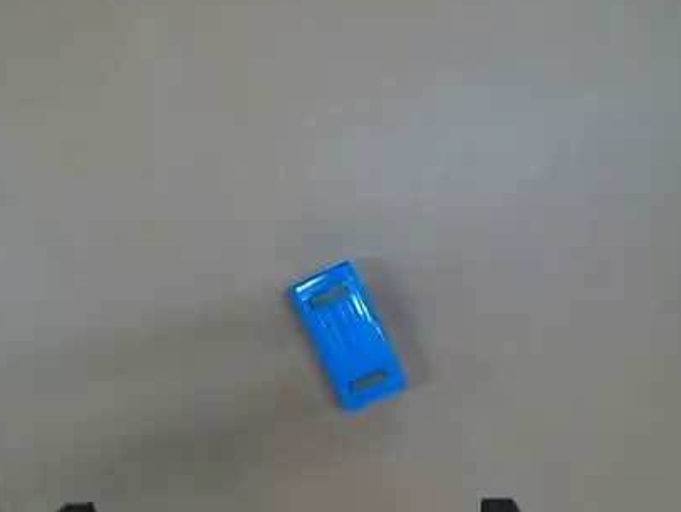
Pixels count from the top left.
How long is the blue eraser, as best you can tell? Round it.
4 in
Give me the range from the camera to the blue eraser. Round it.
19 in
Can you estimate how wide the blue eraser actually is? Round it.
2 in
